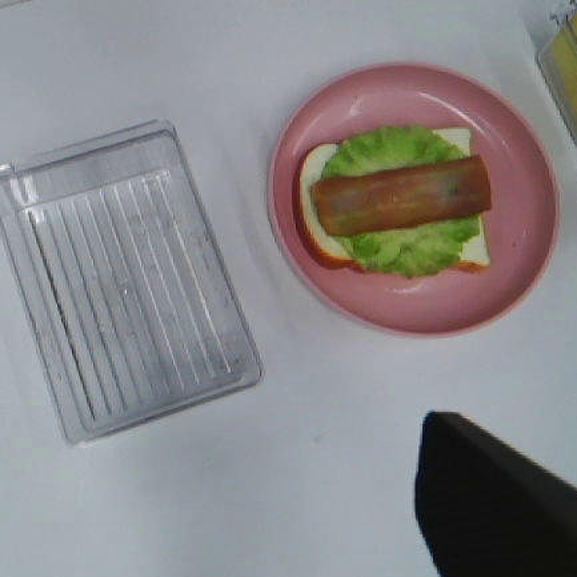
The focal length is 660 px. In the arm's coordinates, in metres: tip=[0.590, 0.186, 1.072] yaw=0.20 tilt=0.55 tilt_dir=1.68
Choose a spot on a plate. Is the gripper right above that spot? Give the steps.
Plate: at (452, 300)
Going straight down, the gripper lands at: (161, 425)
Error right in the picture ≈ 0.209 m
Error up in the picture ≈ 0.092 m
Picture right, in the arm's axes = (cos(yaw), sin(yaw)) = (cos(0.20), sin(0.20)) = (0.980, 0.199)
Picture up, in the arm's axes = (-sin(yaw), cos(yaw)) = (-0.199, 0.980)
Move = error right × picture right + error up × picture up = 0.209 × (0.980, 0.199) + 0.092 × (-0.199, 0.980) = (0.187, 0.132) m
New position = tip + move = (0.590, 0.186) + (0.187, 0.132) = (0.777, 0.318) m
Length of the move = √(0.187² + 0.132²) = 0.229 m
Lined up (within 0.02 m)? 0.229 ≥ 0.02, so no
